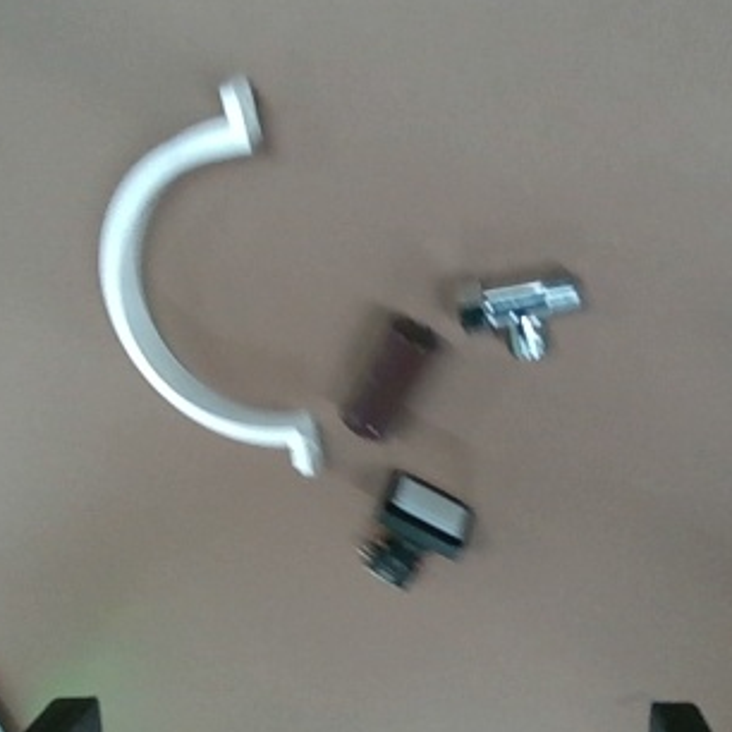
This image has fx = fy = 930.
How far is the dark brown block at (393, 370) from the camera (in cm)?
48.0
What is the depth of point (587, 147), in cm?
43.3
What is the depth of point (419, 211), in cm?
45.5
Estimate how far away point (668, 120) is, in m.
0.424
